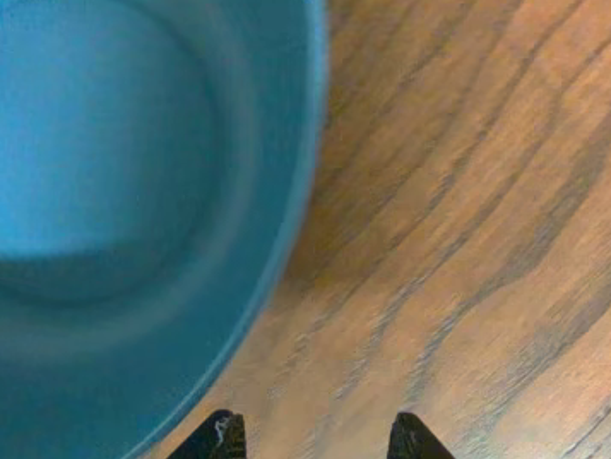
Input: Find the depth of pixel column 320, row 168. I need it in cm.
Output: It's roughly 15.2 cm from the lens.
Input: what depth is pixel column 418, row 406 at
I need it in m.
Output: Estimated at 0.146 m.
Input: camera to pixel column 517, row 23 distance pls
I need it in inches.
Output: I'd estimate 5.7 in.
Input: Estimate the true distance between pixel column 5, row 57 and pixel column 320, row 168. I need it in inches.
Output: About 3.9 in.
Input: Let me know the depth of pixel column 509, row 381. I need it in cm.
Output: About 14.2 cm.
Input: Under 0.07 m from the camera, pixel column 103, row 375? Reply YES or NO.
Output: NO.
